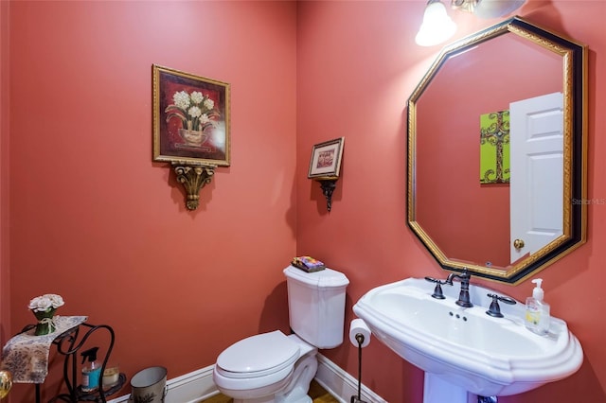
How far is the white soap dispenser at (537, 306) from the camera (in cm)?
85.7
